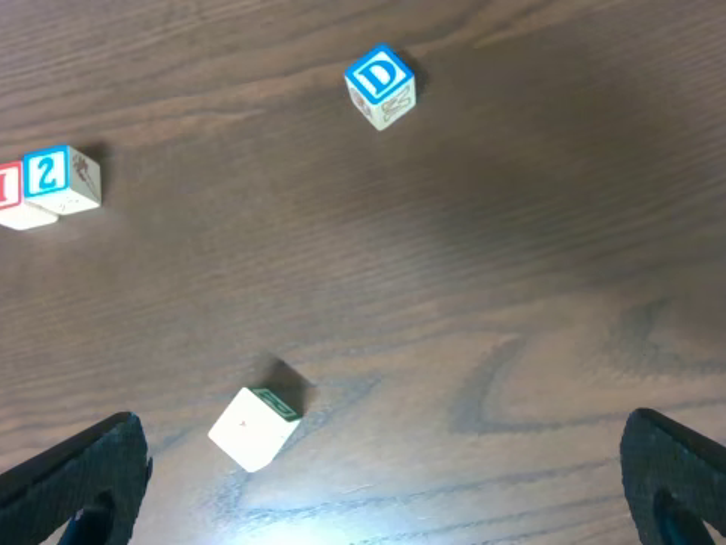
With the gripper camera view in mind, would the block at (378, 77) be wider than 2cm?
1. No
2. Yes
2
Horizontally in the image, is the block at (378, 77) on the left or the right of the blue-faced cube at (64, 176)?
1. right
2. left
1
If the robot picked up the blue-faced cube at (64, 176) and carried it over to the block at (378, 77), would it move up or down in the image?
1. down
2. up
2
